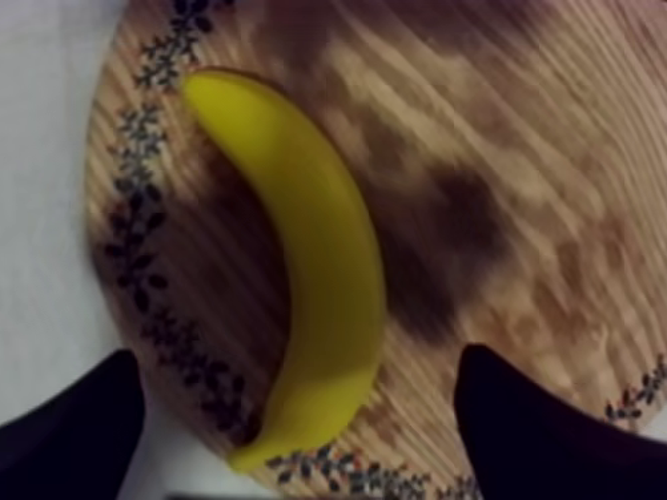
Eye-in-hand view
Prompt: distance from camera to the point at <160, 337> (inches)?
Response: 7 inches

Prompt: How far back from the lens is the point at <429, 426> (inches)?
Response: 8 inches

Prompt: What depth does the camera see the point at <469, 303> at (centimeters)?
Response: 20 centimeters

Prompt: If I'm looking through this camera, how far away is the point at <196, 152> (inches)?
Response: 7 inches

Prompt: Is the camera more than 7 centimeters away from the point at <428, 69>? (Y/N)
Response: Y

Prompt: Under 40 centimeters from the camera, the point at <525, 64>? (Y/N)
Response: Y

